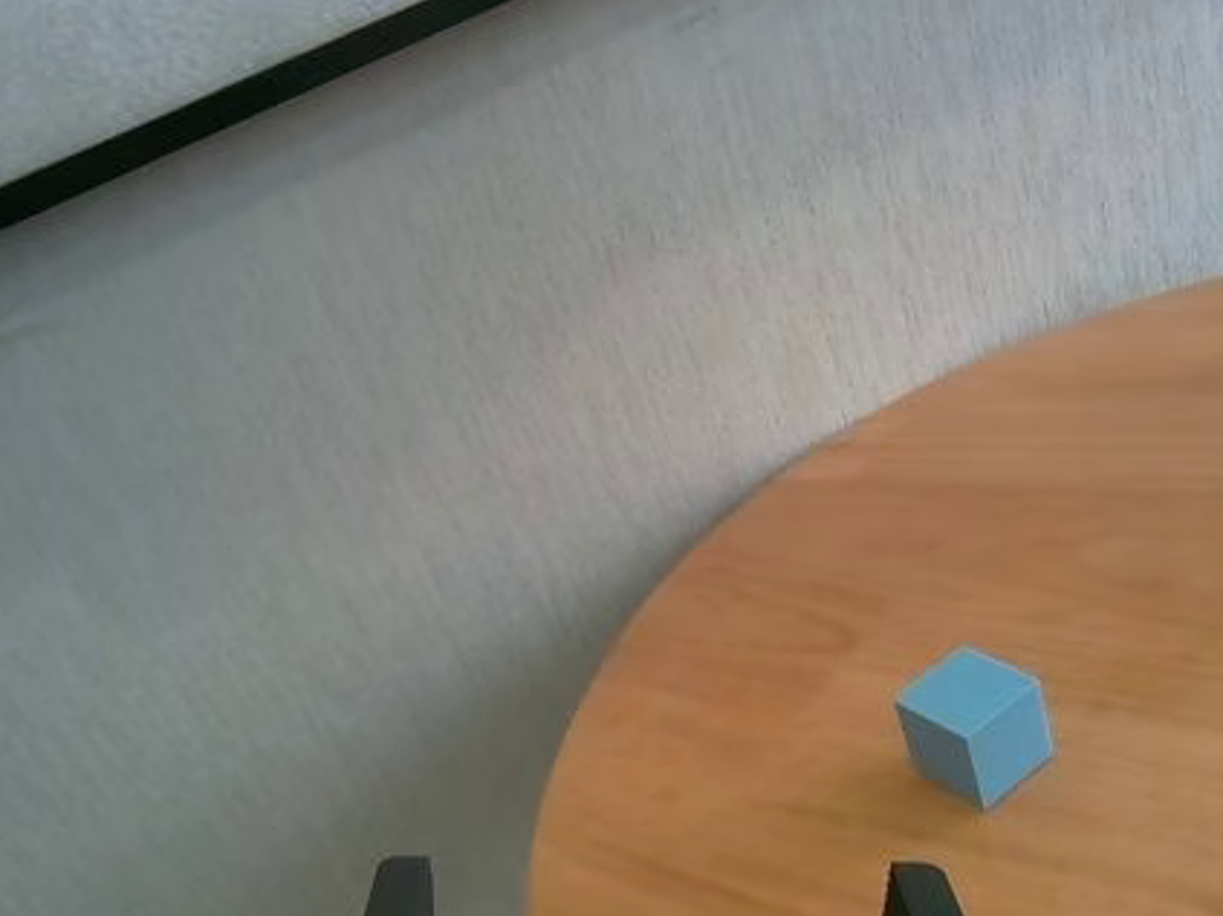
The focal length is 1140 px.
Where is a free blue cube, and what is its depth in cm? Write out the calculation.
Pixel: (978, 726)
Endpoints: (921, 770), (1032, 678)
Apparent size = √((1032 - 921)² + (770 - 678)²) = 144 px
Actual size ≈ 4.4 cm
Distance from the camera = focal length · actual size / apparent size = 1140 · 4.4 / 144 = 34.8 cm
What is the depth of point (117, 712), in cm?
50.3
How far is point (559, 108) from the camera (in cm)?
46.6
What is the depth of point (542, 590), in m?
0.55
